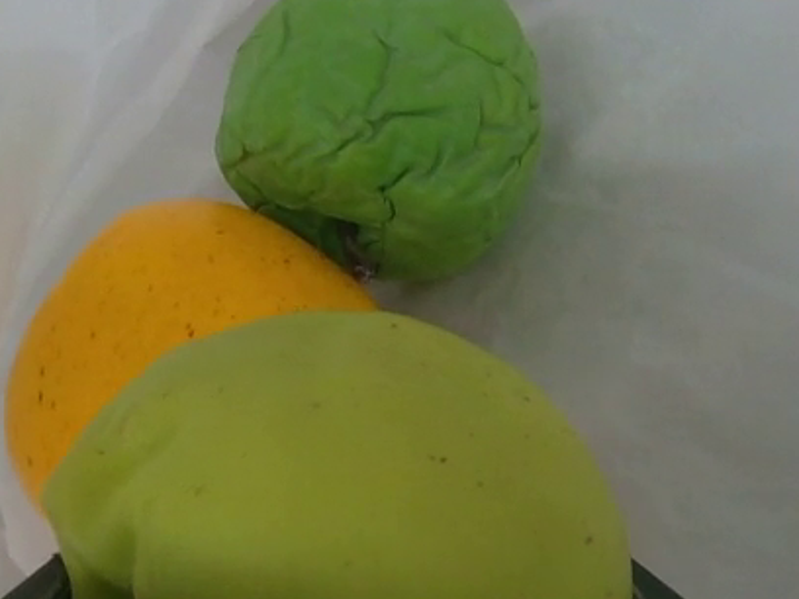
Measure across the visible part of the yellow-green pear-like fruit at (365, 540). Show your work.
True span ~ 5.9 cm
Endpoints: (57, 540), (625, 540)
Span in the image = 625 - 57 = 568 px
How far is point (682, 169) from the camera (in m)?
0.159
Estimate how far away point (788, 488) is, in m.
0.127
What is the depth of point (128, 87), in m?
0.304
